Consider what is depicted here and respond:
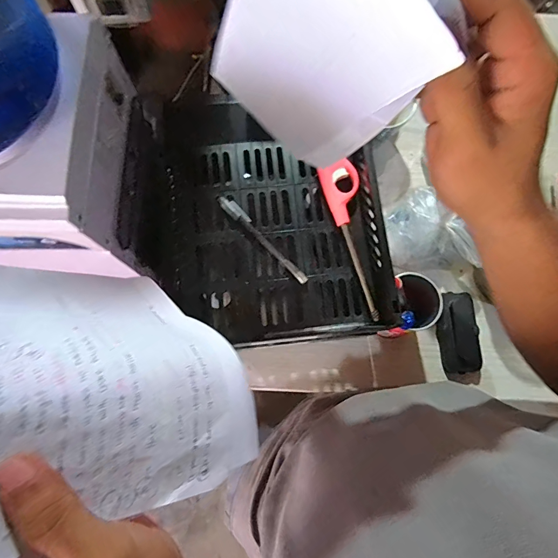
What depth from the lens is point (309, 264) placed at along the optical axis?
454 mm

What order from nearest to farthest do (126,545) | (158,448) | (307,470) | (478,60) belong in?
1. (126,545)
2. (478,60)
3. (158,448)
4. (307,470)

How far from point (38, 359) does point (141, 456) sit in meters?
0.078

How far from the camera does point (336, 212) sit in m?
0.453

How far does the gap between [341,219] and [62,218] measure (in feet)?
1.093

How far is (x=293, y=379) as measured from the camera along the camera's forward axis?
52.3 cm

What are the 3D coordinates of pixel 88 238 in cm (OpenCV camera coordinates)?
(-25.7, -5.5, 51.7)

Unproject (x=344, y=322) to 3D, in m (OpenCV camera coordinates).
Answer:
(0.074, 0.050, 0.436)

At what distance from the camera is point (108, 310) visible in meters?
0.276

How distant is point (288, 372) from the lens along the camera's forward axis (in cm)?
52.5

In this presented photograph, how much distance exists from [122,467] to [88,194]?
16.04 inches

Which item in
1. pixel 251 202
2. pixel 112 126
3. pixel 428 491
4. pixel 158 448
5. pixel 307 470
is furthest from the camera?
pixel 112 126

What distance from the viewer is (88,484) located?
7.63 inches

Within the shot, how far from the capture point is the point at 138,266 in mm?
668

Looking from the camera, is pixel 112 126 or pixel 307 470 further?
pixel 112 126

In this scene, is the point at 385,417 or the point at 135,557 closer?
the point at 135,557

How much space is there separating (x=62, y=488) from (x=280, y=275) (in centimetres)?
31.1

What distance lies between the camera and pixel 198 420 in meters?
0.256

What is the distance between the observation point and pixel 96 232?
53.4 cm

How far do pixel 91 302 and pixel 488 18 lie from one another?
287 mm

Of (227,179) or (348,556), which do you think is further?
(227,179)

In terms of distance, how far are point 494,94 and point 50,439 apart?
27.8cm

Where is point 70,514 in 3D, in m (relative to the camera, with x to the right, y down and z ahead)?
(-0.089, 0.100, 0.163)
